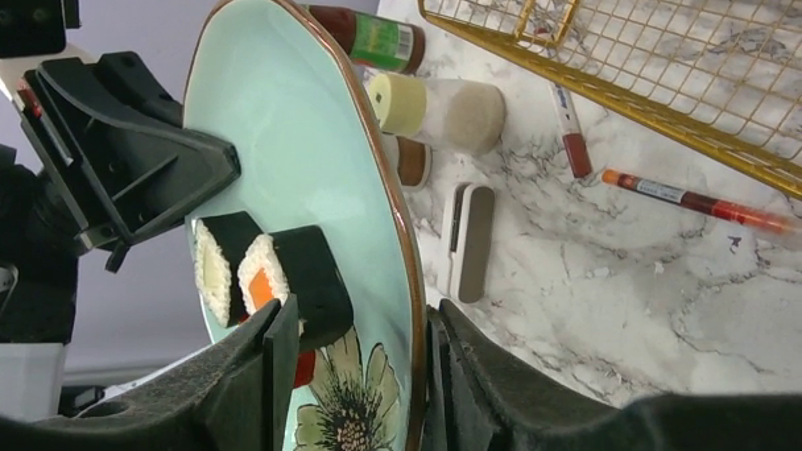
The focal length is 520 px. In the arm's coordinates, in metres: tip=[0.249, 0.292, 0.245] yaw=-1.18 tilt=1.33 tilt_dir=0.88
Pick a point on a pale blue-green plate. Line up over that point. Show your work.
Pale blue-green plate: pixel (272, 86)
Spot straight below the gripper: (785, 309)
Offset right in the image ≈ -0.042 m
Offset up in the image ≈ 0.083 m
Image right, in the arm's axes = (cos(yaw), sin(yaw)) = (cos(-1.18), sin(-1.18)) = (0.381, -0.925)
Image up, in the arm's axes = (-sin(yaw), cos(yaw)) = (0.925, 0.381)
Move = offset right × image right + offset up × image up = -0.042 × (0.381, -0.925) + 0.083 × (0.925, 0.381) = (0.061, 0.070) m
Target = tip + move = (0.249, 0.292) + (0.061, 0.070) = (0.310, 0.362) m
Length of the move = √(0.061² + 0.070²) = 0.093 m
Lined up before the move (within 0.02 m)? 0.093 ≥ 0.02, so no
